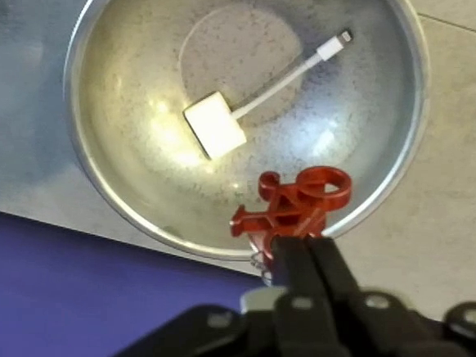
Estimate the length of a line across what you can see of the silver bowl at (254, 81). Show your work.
Physical span ≈ 19.3 cm
Edge pixels: (70, 128), (423, 39)
Span in the image = √((423 − 70)² + (128 − 39)²) = 364 px
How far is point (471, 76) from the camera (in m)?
0.391
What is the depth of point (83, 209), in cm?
46.0
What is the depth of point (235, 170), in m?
0.416
